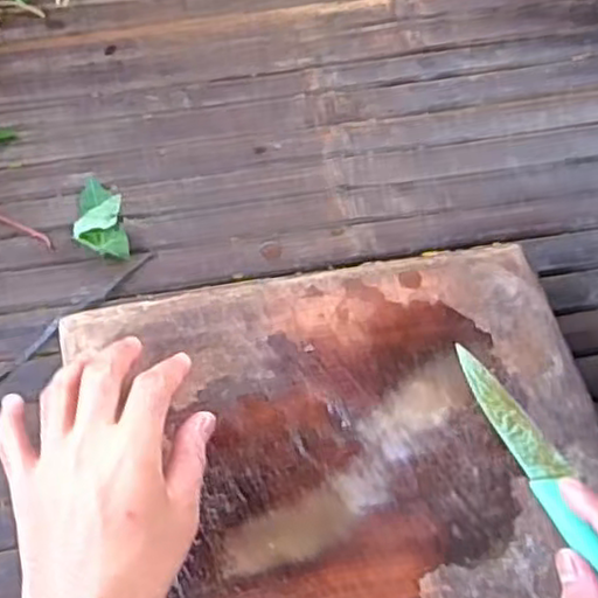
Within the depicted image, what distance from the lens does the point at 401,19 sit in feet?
2.088

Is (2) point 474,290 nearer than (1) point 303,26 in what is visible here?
Yes

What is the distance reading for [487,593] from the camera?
0.416 meters

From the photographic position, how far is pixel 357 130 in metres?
0.590

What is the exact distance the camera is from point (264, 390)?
18.11 inches

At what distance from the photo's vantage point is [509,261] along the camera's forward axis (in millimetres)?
507

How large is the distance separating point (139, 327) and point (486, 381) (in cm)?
19.3

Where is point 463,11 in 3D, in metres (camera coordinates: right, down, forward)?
(0.125, -0.219, 0.646)

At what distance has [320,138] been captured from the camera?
1.918 feet

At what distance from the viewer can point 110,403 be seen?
0.383 meters

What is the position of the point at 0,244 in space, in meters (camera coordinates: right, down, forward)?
(-0.193, -0.035, 0.520)

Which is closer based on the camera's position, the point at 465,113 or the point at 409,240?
the point at 409,240

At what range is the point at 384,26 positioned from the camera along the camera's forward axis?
2.072 ft

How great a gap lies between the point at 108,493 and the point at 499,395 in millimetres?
197

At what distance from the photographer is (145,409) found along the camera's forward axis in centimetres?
37.8

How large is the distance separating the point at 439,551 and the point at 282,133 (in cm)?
30.6

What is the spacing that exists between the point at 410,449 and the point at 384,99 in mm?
270

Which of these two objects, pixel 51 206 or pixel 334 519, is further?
pixel 51 206

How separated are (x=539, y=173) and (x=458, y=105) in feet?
0.254

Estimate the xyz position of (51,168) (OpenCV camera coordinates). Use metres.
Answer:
(-0.168, -0.088, 0.551)

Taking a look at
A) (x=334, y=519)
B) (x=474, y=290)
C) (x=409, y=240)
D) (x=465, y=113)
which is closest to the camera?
(x=334, y=519)

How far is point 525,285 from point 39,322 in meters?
0.297

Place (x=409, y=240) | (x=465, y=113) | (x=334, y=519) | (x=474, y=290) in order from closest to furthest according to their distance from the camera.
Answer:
(x=334, y=519), (x=474, y=290), (x=409, y=240), (x=465, y=113)
